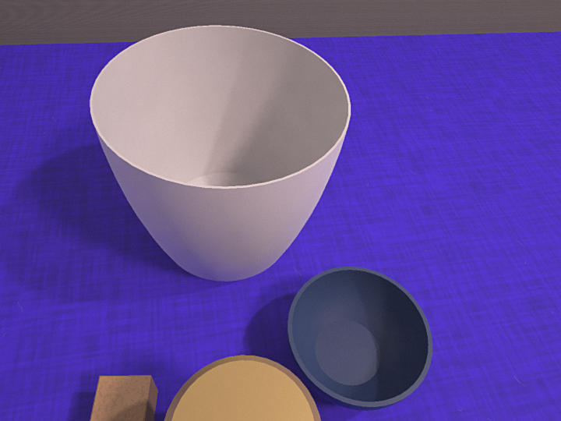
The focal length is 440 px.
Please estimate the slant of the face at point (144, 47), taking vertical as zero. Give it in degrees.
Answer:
2°
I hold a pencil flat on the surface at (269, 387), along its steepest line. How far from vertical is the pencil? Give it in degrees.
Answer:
90°
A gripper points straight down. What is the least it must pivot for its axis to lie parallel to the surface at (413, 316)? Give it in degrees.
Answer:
8°
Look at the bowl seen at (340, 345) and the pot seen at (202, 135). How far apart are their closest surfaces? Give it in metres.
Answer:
0.032 metres
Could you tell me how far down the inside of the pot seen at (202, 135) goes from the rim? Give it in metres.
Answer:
0.140 metres
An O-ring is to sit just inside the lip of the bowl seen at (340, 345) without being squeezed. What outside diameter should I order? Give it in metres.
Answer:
0.094 metres
